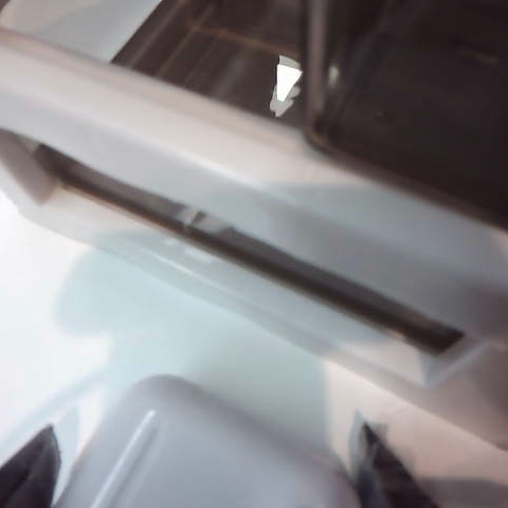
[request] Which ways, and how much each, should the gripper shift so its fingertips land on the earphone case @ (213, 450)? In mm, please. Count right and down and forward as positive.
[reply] (0, 11, 8)
